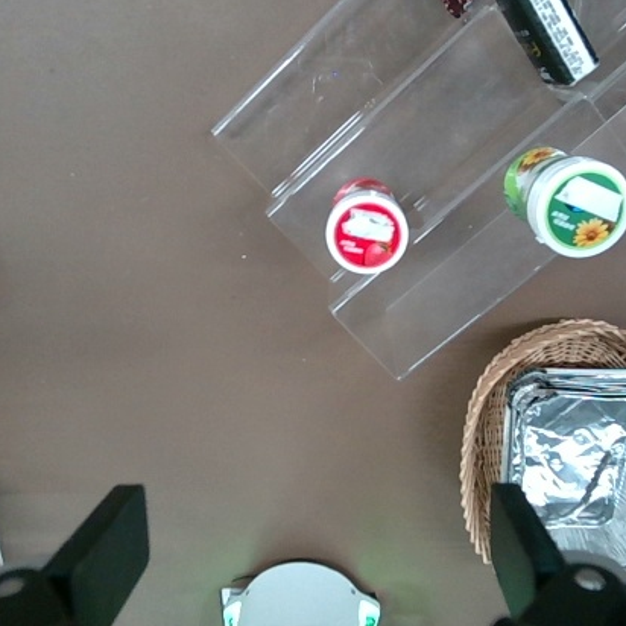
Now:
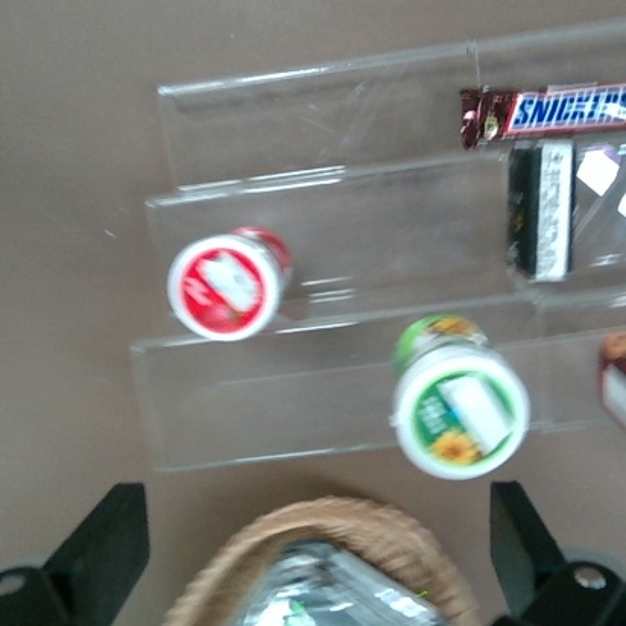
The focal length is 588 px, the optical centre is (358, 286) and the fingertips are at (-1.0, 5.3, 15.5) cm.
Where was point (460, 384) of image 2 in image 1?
[568, 190]
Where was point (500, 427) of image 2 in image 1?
[613, 200]
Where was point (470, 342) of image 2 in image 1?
[556, 159]
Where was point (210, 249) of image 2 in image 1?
[342, 214]
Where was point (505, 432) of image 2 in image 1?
[618, 201]
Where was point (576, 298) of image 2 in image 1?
[615, 73]
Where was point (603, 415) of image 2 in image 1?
out of view
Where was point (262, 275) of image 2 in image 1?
[385, 208]
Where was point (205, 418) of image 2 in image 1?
[406, 327]
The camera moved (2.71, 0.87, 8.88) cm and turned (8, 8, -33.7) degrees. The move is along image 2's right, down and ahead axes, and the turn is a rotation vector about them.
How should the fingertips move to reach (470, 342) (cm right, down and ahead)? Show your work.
In image 1: (556, 159)
Lens distortion: small, but the point shifts too little to triangulate reliably
Estimated depth ~ 27.9 cm
Right of the camera = (x - centre x) * depth / focal length = (470 - 358) * 27.9 / 588 = 5.3 cm
Down from the camera = (y - centre y) * depth / focal length = (342 - 286) * 27.9 / 588 = 2.7 cm
Offset = (right, down, depth) - fingertips = (5.3, 2.7, 27.9) - (-1.0, 5.3, 15.5) = (6.3, -2.6, 12.4) cm
Between the fingers? no
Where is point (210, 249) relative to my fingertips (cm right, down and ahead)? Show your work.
In image 1: (342, 214)
Lens distortion: small
With the camera's turn undone = (342, 214) rotated by (-8, -8, 33.7) degrees = (283, 271)
Shift in x = 283 - 210 = 73 px
Pixels from centre = 283 - 358 = -75 px
Depth = (focal length * move right - pixels from centre * move ahead) / shift = (588 * 2.71 - (-75) * 8.88) / 73 = (1593.48 - (-666)) / 73 = 2259.48 / 73 = 31.0 cm
Right of the camera = (x - centre x) * depth / focal length = (210 - 358) * 31.0 / 588 = -7.8 cm
Down from the camera = (y - centre y) * depth / focal length = (249 - 286) * 31.0 / 588 = -2.0 cm
Offset = (right, down, depth) - fingertips = (-7.8, -2.0, 31.0) - (-1.0, 5.3, 15.5) = (-6.8, -7.3, 15.5) cm
Between the fingers? no
